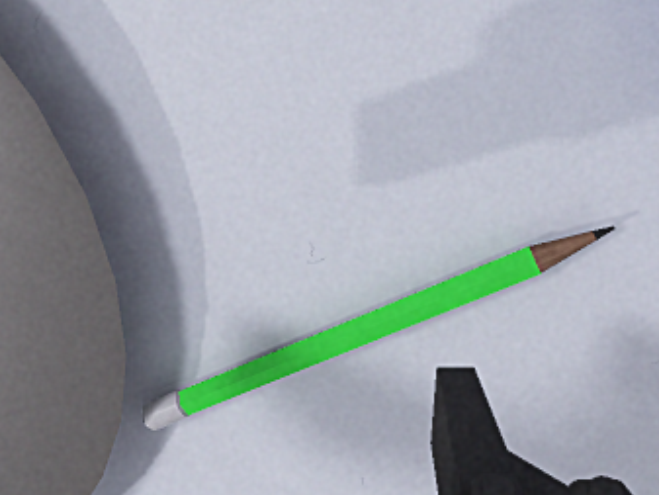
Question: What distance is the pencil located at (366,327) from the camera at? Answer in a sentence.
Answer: The pencil located at (366,327) sits 190 millimetres from the camera.

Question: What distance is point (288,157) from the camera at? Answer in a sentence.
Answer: Point (288,157) sits 176 millimetres from the camera.

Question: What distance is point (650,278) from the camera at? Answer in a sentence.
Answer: Point (650,278) sits 186 millimetres from the camera.

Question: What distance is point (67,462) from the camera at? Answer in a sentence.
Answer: Point (67,462) sits 212 millimetres from the camera.

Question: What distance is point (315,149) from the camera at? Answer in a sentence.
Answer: Point (315,149) sits 175 millimetres from the camera.

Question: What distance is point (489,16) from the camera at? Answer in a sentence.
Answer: Point (489,16) sits 157 millimetres from the camera.

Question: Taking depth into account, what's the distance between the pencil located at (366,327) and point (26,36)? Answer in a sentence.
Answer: distance from the pencil located at (366,327) to point (26,36) is roughly 105 millimetres

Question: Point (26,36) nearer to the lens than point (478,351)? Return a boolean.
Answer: true

